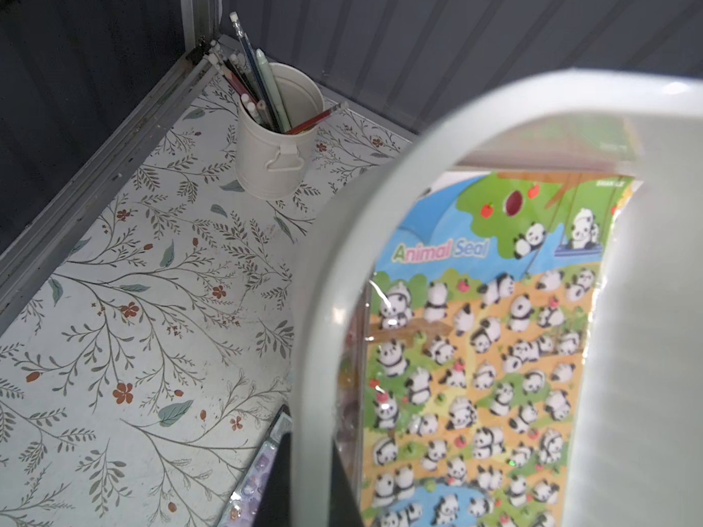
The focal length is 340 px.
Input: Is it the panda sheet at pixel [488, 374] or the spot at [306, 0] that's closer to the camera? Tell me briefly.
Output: The panda sheet at pixel [488, 374].
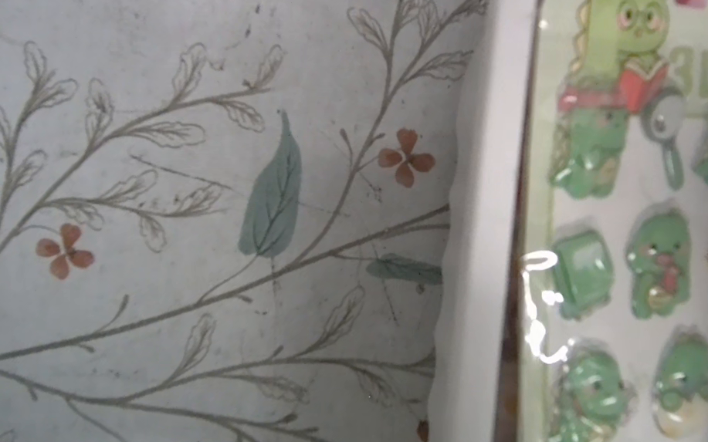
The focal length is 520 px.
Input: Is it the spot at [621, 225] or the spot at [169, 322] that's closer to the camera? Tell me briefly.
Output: The spot at [621, 225].
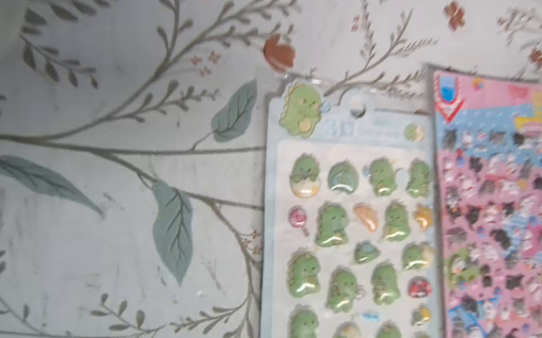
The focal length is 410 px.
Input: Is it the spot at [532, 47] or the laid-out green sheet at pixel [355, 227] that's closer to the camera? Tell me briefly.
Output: The laid-out green sheet at pixel [355, 227].
